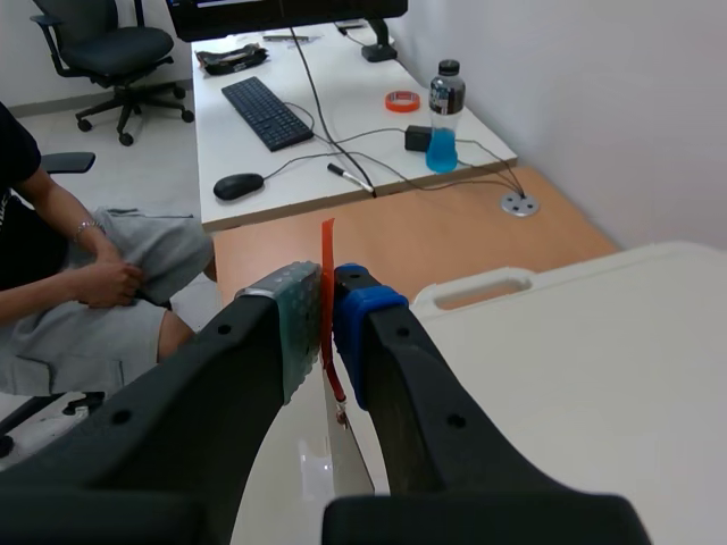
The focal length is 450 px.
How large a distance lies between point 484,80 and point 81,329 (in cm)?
104.7

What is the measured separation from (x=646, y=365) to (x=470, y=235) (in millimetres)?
462

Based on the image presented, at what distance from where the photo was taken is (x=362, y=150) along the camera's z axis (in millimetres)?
1015

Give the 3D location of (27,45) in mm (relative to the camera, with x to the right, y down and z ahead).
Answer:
(-1918, -1256, 2456)

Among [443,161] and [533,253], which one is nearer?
[533,253]

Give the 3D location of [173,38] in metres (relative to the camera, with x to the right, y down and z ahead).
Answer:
(-1.155, -1.360, 2.573)

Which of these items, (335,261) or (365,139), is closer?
(335,261)

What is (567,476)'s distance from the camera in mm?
320

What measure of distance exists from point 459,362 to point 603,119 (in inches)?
22.96

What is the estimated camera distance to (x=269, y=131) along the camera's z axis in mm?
1066

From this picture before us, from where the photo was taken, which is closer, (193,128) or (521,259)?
(521,259)

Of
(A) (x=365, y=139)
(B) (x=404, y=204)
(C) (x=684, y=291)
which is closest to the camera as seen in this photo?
(C) (x=684, y=291)

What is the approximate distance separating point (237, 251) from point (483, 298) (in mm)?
505

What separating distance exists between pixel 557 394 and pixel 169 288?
1.009 meters

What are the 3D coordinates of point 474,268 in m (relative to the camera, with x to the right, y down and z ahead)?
(0.177, -0.003, 0.758)

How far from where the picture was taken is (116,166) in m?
2.319

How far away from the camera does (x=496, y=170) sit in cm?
96.1

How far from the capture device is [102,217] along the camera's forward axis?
1.071m

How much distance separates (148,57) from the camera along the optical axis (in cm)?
235.2

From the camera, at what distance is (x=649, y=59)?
63.6 cm

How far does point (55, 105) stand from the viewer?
2697 millimetres

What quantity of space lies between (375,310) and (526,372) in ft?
1.046

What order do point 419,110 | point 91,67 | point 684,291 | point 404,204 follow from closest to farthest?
point 684,291 → point 404,204 → point 419,110 → point 91,67
